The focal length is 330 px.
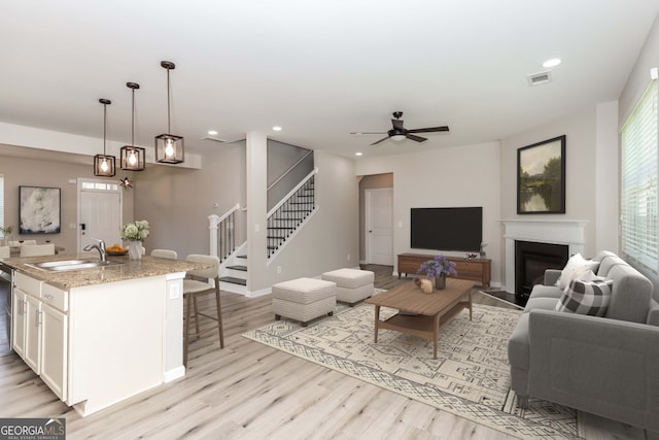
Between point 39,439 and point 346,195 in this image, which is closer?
point 39,439

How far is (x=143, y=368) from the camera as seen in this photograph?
8.41 feet

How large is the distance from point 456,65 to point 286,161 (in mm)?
4743

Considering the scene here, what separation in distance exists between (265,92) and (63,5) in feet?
6.19

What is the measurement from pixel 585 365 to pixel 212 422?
2414 mm

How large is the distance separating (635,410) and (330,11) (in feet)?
10.3

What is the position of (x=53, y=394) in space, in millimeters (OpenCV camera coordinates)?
(-2110, 1328, 2518)

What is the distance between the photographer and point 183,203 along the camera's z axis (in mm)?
7973

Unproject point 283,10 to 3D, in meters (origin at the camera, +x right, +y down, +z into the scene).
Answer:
(-0.32, -1.45, 2.29)

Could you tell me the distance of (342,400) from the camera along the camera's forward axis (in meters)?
2.47

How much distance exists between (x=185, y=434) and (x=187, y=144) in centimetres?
562

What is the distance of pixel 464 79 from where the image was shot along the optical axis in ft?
11.4

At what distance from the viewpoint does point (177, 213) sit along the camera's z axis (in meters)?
8.09

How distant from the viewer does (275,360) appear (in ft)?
10.3

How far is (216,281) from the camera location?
3275 millimetres

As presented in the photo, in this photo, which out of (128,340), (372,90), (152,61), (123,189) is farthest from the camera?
(123,189)

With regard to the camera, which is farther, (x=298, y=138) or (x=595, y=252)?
(x=298, y=138)

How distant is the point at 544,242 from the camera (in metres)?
5.03

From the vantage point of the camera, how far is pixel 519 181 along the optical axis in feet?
18.7

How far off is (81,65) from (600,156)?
5940 mm

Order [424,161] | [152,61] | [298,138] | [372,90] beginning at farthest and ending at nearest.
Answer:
1. [424,161]
2. [298,138]
3. [372,90]
4. [152,61]

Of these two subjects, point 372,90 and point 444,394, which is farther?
point 372,90

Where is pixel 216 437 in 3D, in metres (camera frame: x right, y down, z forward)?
(-0.70, 1.35, 2.04)
